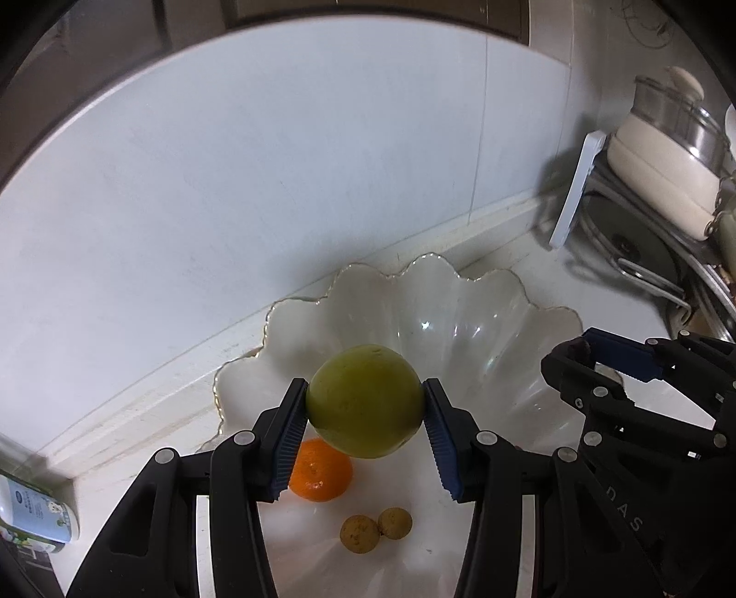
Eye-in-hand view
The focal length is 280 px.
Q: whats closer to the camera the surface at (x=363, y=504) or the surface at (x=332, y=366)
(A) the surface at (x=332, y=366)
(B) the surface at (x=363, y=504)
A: (A) the surface at (x=332, y=366)
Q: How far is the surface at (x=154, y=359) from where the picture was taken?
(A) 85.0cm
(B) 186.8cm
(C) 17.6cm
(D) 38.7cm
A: (C) 17.6cm
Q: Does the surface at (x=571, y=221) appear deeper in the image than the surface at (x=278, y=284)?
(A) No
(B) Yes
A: (B) Yes
